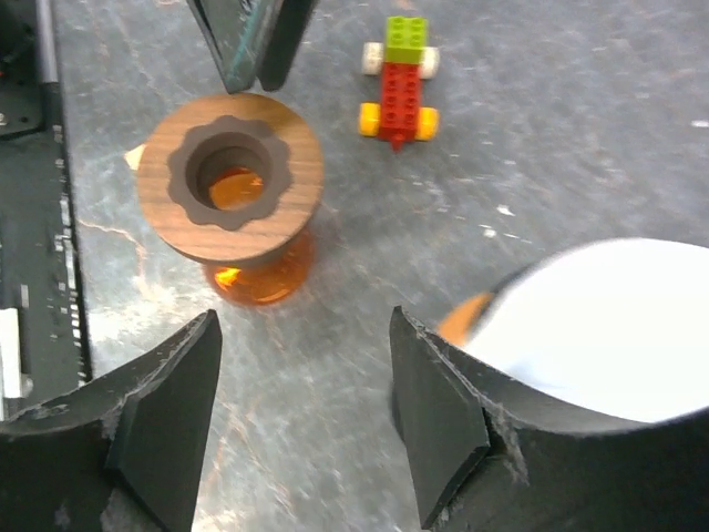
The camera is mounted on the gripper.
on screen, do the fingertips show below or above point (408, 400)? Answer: Above.
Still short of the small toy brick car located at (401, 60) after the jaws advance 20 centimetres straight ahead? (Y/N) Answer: Y.
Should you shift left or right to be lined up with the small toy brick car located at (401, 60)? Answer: Right.
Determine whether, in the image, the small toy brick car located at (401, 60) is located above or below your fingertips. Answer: Above.
